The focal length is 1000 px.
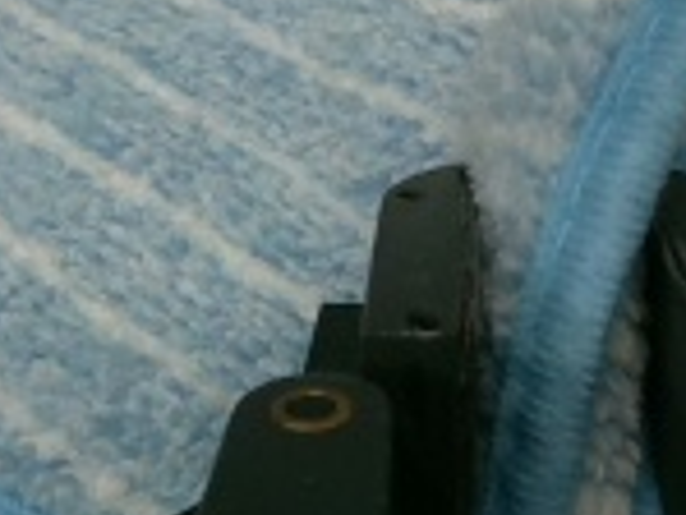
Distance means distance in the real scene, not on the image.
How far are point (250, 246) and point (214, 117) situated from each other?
0.024 meters

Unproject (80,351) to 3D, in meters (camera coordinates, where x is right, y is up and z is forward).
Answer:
(-0.031, -0.011, 0.127)

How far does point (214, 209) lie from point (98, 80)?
0.035 meters

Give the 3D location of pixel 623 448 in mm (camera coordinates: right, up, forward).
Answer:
(25, -17, 89)

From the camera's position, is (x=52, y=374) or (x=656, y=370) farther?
(x=52, y=374)

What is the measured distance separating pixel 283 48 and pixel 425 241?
0.063 metres

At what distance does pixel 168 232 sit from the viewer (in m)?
0.133

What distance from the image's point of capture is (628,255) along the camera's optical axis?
3.43 inches

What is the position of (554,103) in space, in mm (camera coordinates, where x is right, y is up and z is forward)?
(21, 15, 96)

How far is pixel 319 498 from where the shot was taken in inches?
2.46

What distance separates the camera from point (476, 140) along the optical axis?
0.358ft

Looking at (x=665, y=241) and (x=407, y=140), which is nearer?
(x=665, y=241)

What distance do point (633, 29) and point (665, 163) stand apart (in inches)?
0.51

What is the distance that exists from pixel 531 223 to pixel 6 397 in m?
0.070

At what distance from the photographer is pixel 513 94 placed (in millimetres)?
104

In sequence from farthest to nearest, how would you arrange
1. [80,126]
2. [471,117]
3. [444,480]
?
[80,126] → [471,117] → [444,480]

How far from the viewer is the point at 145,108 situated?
147 mm

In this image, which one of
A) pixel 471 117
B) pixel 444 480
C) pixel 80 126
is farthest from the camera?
pixel 80 126

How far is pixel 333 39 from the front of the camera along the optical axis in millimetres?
140

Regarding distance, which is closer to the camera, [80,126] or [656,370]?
[656,370]

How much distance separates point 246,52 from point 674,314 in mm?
84

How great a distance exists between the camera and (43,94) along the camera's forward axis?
15.5 cm

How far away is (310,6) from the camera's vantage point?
0.145m
